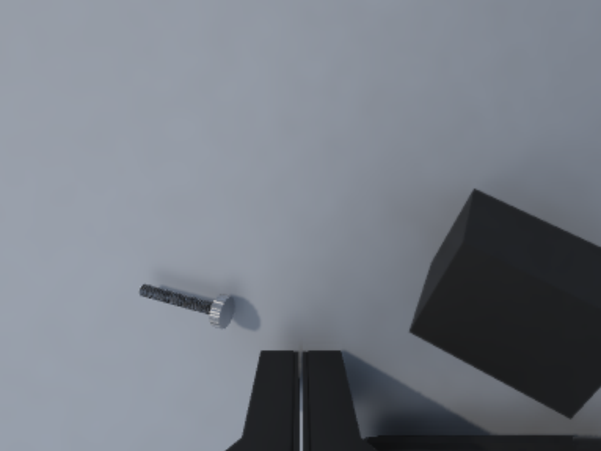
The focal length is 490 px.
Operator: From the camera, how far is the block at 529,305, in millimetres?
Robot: 82 millimetres
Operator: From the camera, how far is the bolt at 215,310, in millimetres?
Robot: 137 millimetres
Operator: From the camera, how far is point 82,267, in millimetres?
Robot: 164 millimetres
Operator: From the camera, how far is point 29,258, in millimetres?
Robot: 172 millimetres
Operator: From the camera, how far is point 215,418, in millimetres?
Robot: 166 millimetres
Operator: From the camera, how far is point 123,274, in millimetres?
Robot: 158 millimetres
